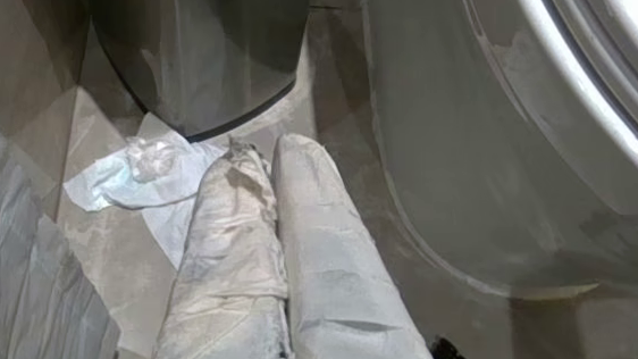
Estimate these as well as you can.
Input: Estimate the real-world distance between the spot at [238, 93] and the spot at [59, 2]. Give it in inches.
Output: approximately 7.9 inches
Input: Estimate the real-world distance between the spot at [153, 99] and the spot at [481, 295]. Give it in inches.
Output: approximately 14.8 inches
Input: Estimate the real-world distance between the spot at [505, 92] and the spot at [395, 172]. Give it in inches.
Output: approximately 12.6 inches
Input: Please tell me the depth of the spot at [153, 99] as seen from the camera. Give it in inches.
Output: approximately 28.5 inches
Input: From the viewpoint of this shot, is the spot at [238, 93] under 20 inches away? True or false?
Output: false
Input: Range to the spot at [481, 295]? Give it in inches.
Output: approximately 29.2 inches
